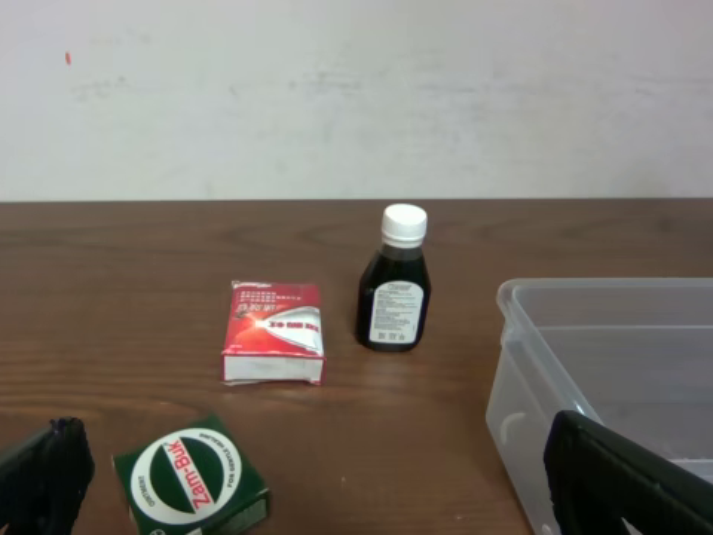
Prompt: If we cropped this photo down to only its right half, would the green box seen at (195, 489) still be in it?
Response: No.

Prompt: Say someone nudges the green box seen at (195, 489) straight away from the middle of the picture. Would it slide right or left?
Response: Left.

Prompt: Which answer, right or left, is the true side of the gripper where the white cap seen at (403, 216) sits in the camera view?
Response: Right.

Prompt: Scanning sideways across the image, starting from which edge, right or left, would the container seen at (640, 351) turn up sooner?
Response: Right.

